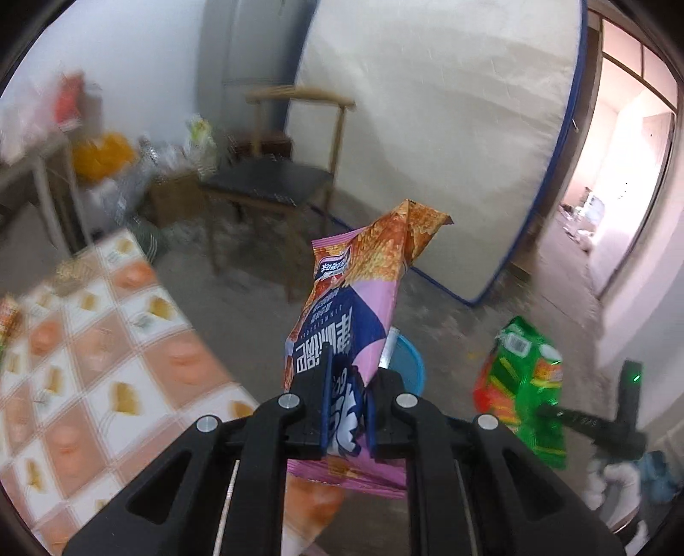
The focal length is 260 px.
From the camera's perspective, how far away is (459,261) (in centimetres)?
105.6

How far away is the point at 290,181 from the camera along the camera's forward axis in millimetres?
781

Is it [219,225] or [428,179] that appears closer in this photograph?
[428,179]

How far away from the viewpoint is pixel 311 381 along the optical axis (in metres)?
0.086

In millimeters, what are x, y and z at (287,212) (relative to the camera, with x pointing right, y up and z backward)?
(-152, 208, -698)

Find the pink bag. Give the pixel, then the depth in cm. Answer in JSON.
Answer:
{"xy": [355, 317], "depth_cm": 10.5}

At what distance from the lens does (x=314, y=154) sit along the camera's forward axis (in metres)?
1.353

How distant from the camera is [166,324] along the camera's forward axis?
270 mm

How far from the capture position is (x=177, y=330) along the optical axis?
0.271 meters

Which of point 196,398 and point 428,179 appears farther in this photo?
point 428,179

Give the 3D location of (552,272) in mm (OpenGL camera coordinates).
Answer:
(1668, 121, -1588)

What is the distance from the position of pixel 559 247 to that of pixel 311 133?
2.667 m

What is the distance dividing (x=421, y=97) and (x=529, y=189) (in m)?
0.573

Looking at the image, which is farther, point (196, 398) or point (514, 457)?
point (196, 398)

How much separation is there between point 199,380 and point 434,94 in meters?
1.184

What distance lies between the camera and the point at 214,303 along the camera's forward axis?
887mm

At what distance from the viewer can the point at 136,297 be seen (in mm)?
285

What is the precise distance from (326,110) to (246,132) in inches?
17.55
